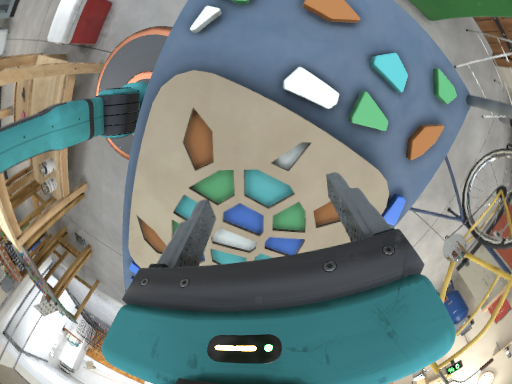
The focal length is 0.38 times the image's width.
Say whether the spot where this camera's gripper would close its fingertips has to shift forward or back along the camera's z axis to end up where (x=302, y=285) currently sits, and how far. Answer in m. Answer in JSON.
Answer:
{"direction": "back", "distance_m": 0.101}

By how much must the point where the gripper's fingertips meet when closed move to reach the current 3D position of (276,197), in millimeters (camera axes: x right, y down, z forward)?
(19, 3, 118)

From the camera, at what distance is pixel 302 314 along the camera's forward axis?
4.2 cm

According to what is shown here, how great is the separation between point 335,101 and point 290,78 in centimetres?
6.4

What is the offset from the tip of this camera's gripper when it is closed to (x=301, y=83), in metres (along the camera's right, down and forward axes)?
(0.046, -0.137, 0.056)

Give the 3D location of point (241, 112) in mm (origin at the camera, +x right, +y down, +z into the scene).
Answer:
(-17, -92, 214)

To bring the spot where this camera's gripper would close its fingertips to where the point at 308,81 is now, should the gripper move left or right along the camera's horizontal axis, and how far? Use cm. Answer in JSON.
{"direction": "right", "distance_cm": 5.5}

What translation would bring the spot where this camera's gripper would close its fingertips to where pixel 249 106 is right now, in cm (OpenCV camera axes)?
(-1.7, -10.3, 5.8)

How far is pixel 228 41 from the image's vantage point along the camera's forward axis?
0.198 metres

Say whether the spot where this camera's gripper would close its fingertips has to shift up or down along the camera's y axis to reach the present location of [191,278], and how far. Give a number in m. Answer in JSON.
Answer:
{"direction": "down", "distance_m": 0.027}

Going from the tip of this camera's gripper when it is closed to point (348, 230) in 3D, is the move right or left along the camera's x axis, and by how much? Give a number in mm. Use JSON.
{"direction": "right", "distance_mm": 43}

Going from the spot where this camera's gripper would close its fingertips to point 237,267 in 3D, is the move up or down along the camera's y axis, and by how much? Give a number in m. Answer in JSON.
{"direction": "down", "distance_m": 0.022}

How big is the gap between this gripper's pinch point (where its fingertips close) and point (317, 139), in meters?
0.118

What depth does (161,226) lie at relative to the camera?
304 mm

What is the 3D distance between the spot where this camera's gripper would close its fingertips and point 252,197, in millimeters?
121

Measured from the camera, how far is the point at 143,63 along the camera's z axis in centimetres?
53.5

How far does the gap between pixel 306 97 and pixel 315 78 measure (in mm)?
28

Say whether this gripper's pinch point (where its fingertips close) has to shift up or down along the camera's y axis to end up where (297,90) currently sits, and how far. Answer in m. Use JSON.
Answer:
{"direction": "up", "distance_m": 0.128}

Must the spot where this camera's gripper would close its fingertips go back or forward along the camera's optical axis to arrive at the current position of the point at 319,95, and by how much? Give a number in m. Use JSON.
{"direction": "forward", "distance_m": 0.061}

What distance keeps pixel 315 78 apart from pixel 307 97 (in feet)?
0.089
